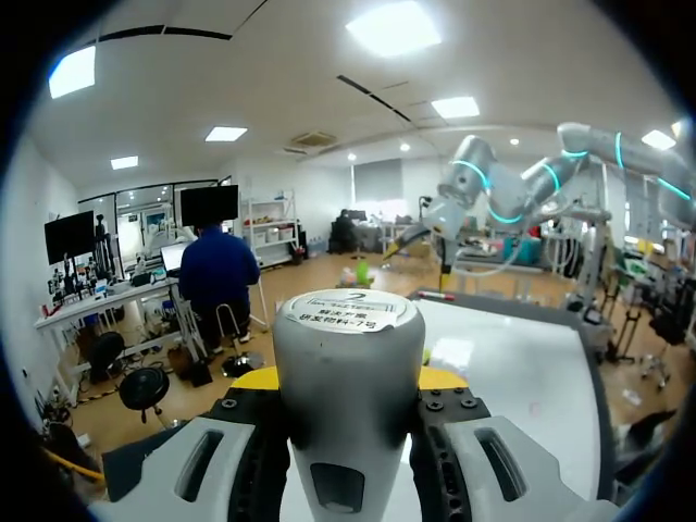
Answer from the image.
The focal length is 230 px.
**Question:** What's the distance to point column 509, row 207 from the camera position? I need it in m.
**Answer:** Around 0.435 m

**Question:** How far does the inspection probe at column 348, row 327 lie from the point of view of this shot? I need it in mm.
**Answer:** Around 67 mm

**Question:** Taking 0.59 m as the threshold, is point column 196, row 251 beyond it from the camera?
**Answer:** Yes

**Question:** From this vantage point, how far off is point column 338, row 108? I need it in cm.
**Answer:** Around 264.6 cm

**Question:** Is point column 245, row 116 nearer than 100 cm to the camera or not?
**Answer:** No

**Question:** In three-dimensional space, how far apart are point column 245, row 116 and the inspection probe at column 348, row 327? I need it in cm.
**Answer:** Around 358.6 cm

